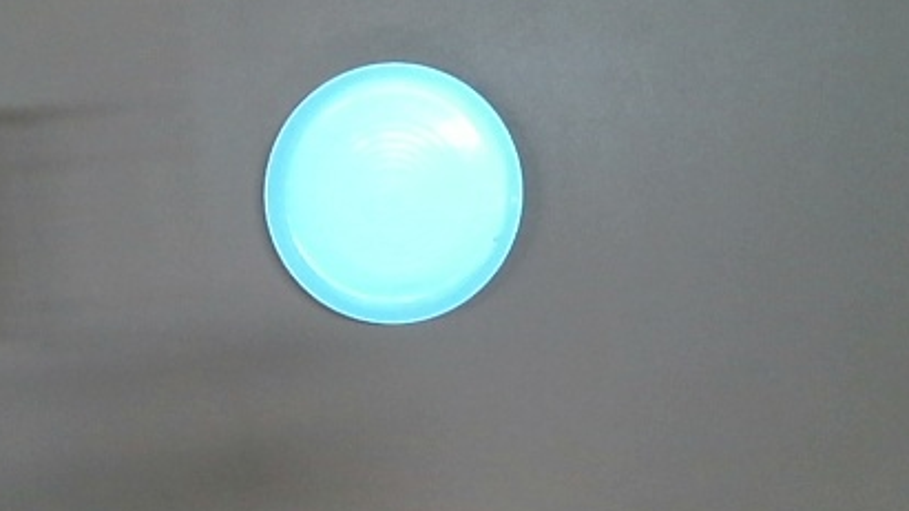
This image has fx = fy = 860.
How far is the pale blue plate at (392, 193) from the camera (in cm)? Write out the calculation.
Real size ~ 18.7 cm
Edges: (393, 63), (393, 324)
Apparent size = 324 - 63 = 261 px
Depth = focal length * real size / apparent size = 860 * 18.7 / 261 = 61.6 cm
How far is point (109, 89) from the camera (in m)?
0.622
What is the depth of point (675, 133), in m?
0.616
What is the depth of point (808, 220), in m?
0.622
